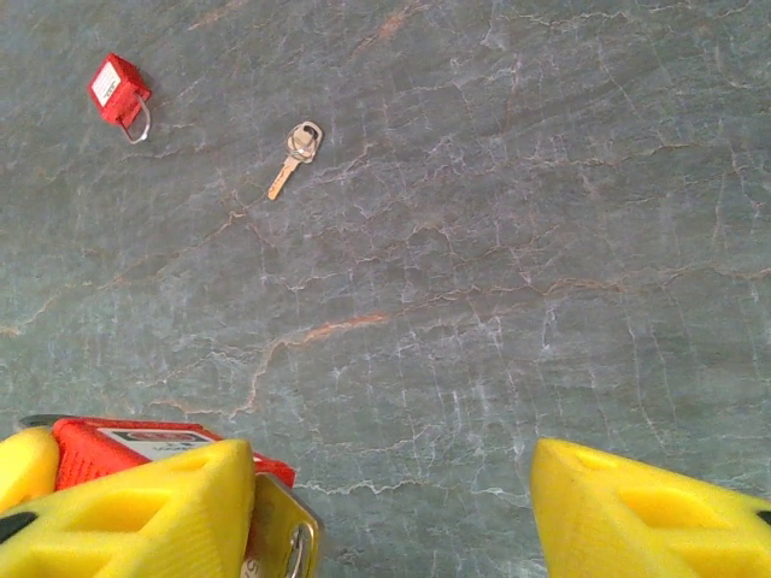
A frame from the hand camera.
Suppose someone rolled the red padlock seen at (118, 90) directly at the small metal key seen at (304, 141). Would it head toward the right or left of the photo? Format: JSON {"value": "right"}
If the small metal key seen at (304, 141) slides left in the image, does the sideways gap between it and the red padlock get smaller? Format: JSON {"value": "yes"}
